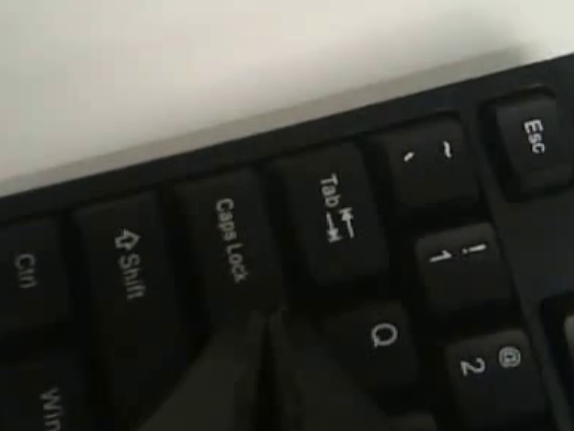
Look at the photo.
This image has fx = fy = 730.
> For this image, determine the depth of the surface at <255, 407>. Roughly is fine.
0.09 m.
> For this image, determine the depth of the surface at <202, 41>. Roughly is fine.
0.15 m.
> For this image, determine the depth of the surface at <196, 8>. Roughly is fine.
0.16 m.
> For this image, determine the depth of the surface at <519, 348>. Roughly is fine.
0.13 m.
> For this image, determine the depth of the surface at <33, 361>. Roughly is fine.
0.13 m.
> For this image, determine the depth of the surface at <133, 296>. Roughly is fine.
0.13 m.
